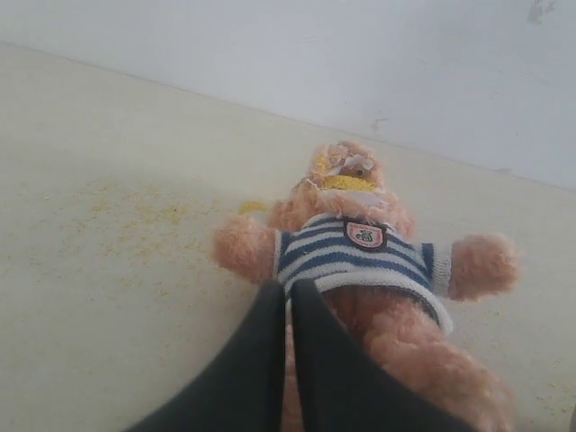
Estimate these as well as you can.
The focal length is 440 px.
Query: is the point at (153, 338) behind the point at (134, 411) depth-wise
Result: Yes.
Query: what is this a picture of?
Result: A pinkish stuffed toy in a striped shirt lying on a pale surface, with dark gripper fingers in front of it.
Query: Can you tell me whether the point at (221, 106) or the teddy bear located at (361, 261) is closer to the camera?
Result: The teddy bear located at (361, 261) sits closer.
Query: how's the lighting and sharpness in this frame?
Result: The lighting is dim and flat, and the image looks a bit soft.
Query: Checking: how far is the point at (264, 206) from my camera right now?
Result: It's 47.0 centimetres away.
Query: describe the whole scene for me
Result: A fuzzy pinkish plush toy in a blue and white striped shirt lies on its back on a pale, flat surface. Yellow crumbs or powder are scattered on the surface to its left, and some yellow material is on its face. Dark gripper fingers reach in from the bottom of the frame, and a plain whitish wall is behind.
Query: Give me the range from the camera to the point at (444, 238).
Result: It's about 51.1 centimetres away.
